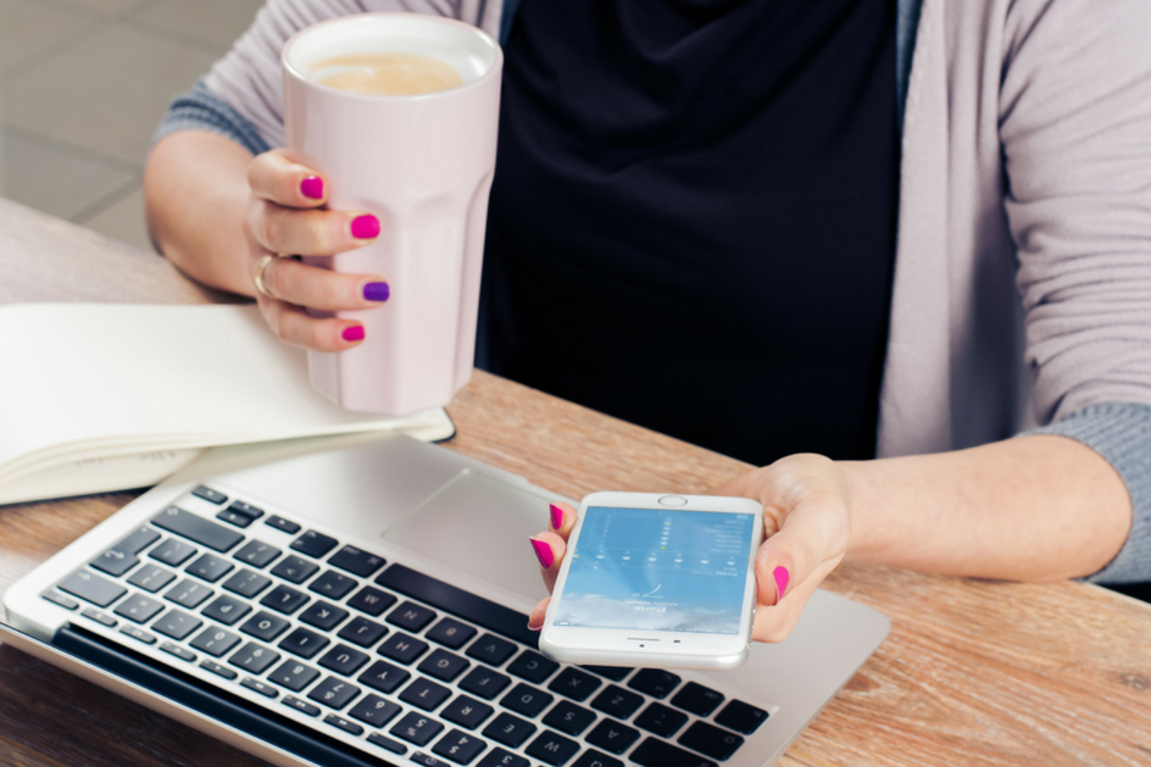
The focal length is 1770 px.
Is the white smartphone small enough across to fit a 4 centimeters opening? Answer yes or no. no
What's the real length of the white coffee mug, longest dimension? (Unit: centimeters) 15.0 centimeters
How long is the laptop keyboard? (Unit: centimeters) 24.0 centimeters
